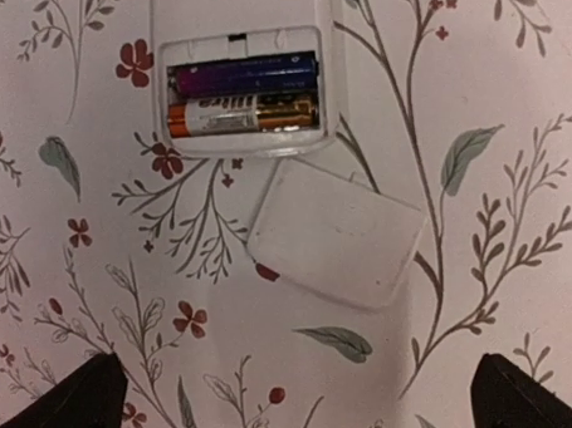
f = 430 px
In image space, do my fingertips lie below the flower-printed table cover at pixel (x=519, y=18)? Yes.
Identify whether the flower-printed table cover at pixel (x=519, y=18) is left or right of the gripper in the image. It's right for the flower-printed table cover at pixel (x=519, y=18).
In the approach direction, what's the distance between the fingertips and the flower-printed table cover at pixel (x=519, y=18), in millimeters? That'd be 64 millimeters.
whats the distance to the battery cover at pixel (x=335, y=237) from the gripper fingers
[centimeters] About 5.1 centimeters straight-line.
